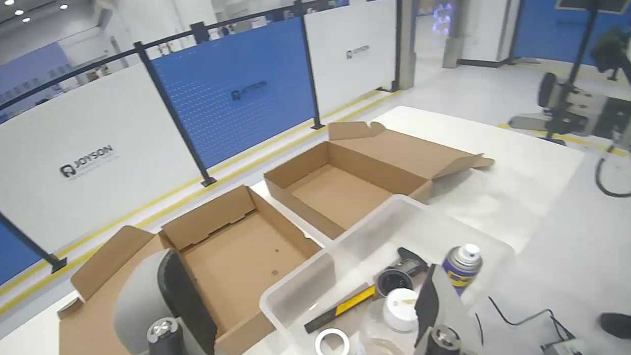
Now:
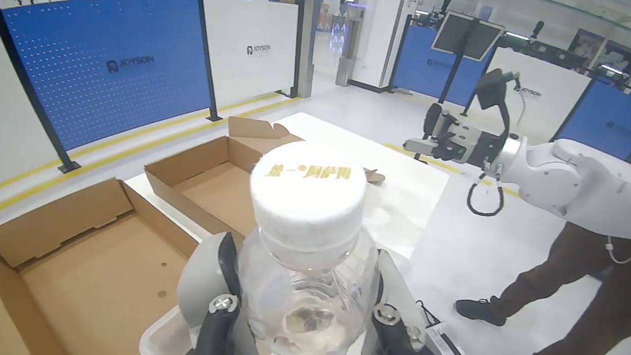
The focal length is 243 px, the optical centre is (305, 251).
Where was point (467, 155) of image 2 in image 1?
[591, 126]
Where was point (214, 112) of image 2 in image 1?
[318, 121]
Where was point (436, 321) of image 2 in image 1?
[570, 336]
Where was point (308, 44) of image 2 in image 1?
[409, 33]
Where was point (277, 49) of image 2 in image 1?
[375, 46]
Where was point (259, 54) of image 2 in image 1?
[358, 56]
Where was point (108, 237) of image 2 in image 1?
[238, 229]
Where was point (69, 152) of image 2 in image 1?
[208, 169]
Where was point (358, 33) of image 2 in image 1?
[466, 9]
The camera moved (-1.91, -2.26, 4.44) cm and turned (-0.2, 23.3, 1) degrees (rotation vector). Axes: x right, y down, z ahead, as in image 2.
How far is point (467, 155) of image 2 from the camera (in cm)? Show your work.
Match in image 1: (591, 126)
Lens distortion: too large to triangulate
Depth by eye ≈ 40.1 cm
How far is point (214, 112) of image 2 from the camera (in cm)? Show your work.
Match in image 1: (318, 121)
Lens distortion: small
Without the rotation = (318, 121) rotated by (0.2, -23.3, -1) degrees = (213, 112)
Disparity in x = 213 - 214 = -1 px, too small to triangulate
Depth by eye ≈ 266.2 cm
